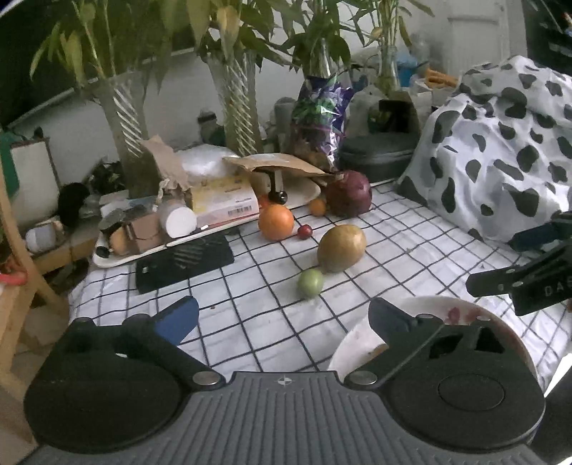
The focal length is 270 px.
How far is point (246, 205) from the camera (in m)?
0.438
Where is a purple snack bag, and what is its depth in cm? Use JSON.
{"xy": [318, 113], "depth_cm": 47.9}
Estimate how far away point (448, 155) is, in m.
0.396
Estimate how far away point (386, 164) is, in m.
0.464
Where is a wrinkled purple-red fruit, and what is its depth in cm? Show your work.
Location: (348, 196)
Edge pixels: (344, 171), (352, 216)
Apparent size = sqrt((352 - 344)^2 + (216 - 171)^2) = 46 px
Physical size ≈ 7.4 cm
Distance = focal length * physical size / apparent size = 270 * 7.4 / 46 = 43.4 cm
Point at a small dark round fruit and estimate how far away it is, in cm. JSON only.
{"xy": [304, 231], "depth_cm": 38.5}
